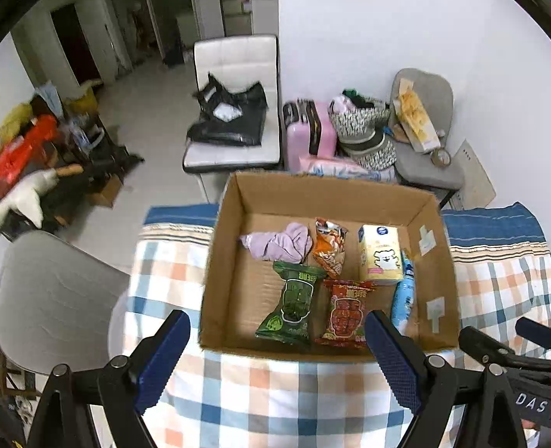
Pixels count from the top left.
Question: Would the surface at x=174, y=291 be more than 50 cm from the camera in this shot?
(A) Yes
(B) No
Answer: B

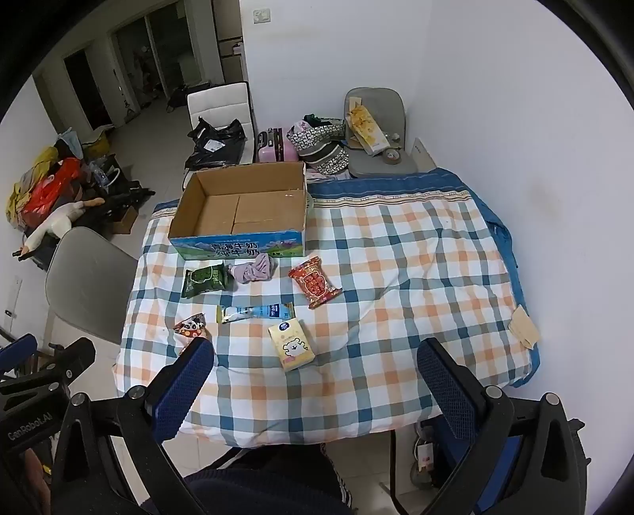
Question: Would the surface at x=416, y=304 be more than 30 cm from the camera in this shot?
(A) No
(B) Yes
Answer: B

